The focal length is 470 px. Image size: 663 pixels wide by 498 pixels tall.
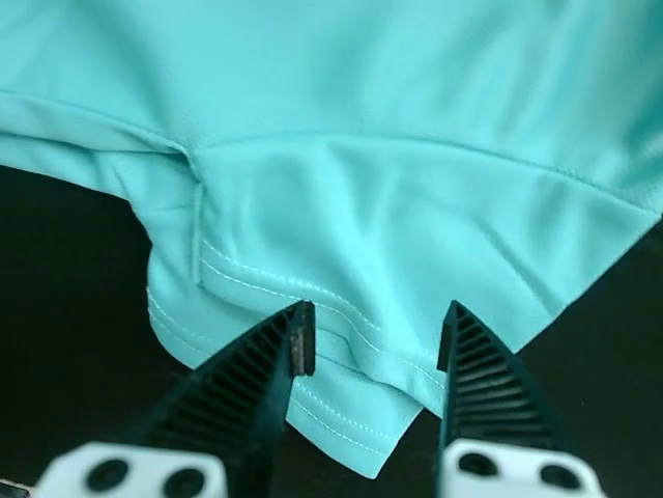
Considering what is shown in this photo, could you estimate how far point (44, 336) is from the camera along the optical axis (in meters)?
0.16

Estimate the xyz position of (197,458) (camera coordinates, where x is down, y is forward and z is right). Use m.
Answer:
(0.034, 0.076, -0.023)

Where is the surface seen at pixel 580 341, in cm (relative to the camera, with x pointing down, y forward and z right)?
(3.4, 17.5, 8.9)

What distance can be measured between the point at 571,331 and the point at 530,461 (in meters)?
0.11

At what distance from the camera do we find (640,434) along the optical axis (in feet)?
0.62

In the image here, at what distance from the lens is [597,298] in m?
0.17

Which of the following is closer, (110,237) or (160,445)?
(160,445)

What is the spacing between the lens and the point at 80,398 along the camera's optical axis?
17.2 centimetres

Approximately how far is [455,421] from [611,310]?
116 millimetres

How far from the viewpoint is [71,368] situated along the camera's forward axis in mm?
168

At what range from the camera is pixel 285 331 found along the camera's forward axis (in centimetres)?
11.6

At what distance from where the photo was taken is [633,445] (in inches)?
7.58

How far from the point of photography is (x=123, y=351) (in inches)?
6.56

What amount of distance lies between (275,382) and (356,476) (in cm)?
11.4

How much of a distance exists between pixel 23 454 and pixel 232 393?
0.470 ft

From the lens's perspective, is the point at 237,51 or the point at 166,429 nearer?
the point at 166,429

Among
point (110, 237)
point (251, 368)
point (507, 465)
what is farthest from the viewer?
point (110, 237)
